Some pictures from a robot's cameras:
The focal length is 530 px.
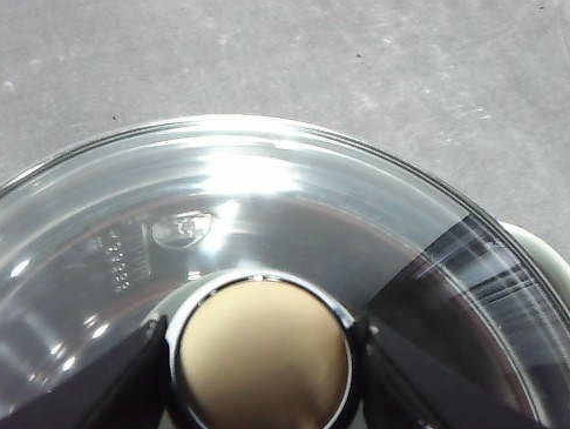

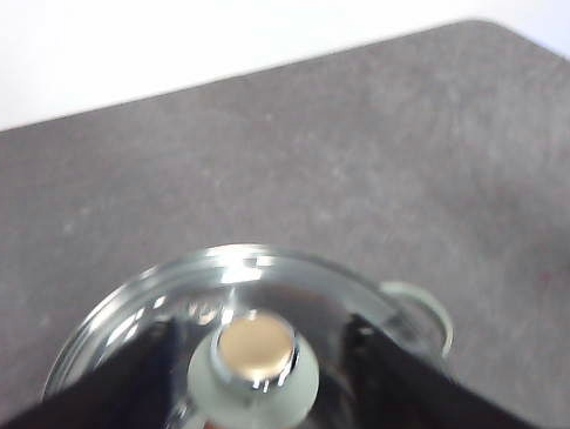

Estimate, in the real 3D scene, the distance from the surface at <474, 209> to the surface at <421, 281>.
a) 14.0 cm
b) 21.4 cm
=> a) 14.0 cm
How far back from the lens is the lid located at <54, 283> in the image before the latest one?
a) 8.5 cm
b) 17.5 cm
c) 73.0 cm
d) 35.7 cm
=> b) 17.5 cm
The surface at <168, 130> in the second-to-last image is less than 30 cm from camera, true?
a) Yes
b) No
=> a) Yes
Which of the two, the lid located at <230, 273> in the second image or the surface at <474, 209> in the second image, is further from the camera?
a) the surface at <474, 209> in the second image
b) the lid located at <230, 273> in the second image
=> a) the surface at <474, 209> in the second image
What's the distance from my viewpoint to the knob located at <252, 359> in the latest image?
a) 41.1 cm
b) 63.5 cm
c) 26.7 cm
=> c) 26.7 cm
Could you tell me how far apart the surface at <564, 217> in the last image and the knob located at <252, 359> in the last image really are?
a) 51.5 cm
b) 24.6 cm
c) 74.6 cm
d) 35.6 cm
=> a) 51.5 cm
